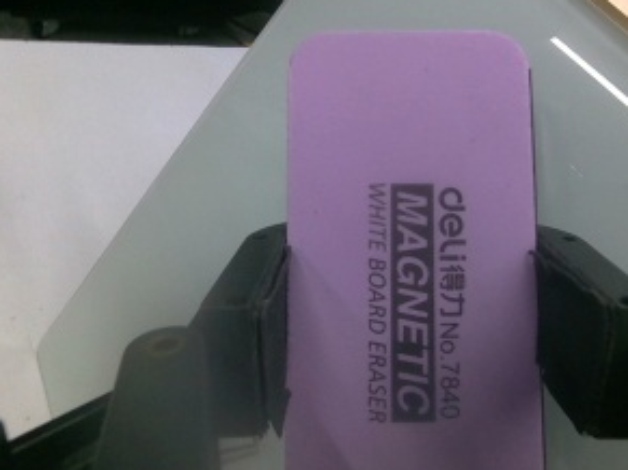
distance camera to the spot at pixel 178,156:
21 cm
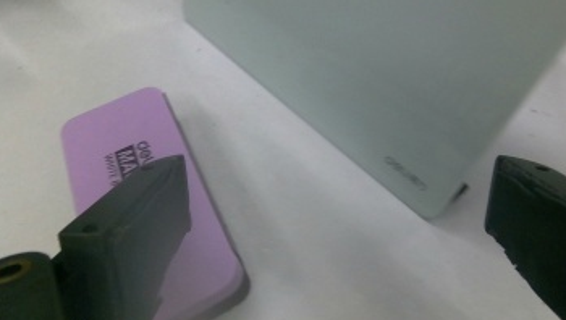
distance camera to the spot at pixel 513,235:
8 cm
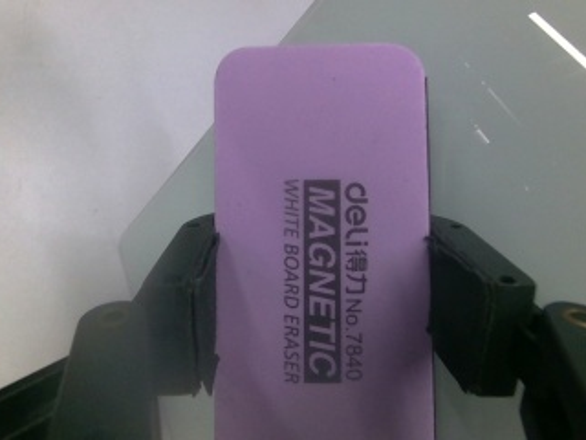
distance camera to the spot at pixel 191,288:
7 cm
